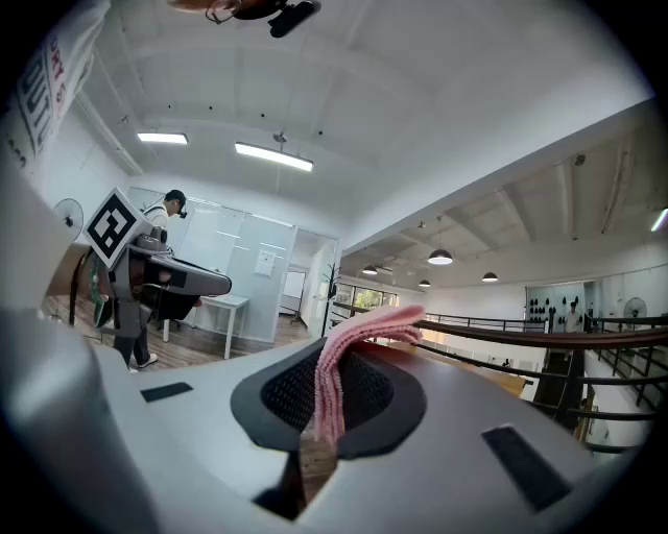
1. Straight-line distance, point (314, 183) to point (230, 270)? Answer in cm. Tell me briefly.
Close to 237cm.
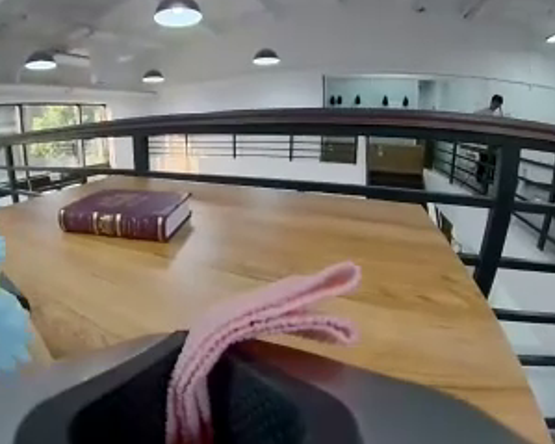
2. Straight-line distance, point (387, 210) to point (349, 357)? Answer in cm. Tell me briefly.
Close to 47cm.
